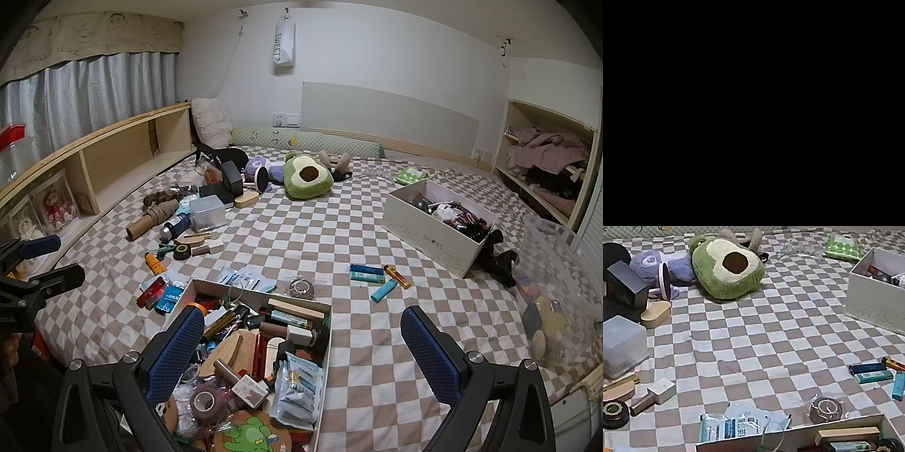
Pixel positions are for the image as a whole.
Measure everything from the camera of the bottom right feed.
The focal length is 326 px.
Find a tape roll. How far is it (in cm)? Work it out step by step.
Pixel: (826, 410)
Opposite edges: (808, 410), (842, 410)
Span in the image = 842 - 808 = 34 px
Physical span: about 5.2 cm
Depth = focal length * physical span / span in the image = 326 * 5.2 / 34 = 49.9 cm
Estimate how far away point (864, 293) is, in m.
0.702
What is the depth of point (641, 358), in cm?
60.3
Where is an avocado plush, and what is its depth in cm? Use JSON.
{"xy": [726, 267], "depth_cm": 76.2}
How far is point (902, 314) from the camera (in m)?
0.675
